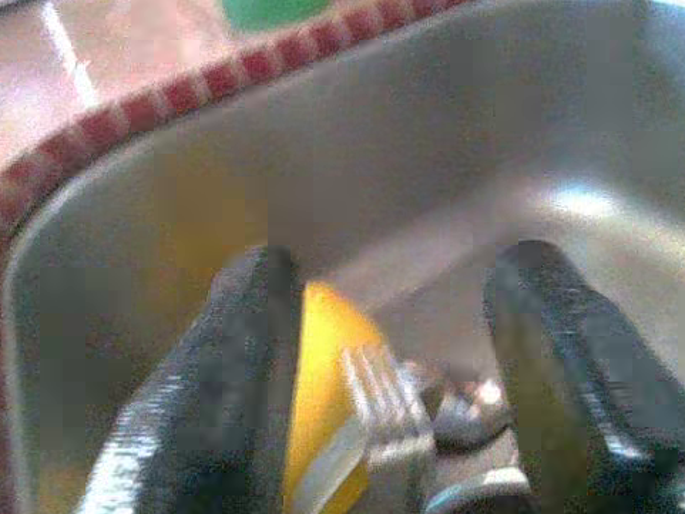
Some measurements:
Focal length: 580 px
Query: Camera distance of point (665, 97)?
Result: approximately 27 cm
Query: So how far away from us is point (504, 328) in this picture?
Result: approximately 9 cm
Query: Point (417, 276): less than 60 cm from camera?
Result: yes
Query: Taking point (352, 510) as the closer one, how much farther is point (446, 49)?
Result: approximately 10 cm
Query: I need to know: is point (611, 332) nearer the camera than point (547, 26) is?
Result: yes
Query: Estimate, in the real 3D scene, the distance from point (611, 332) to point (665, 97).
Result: approximately 25 cm
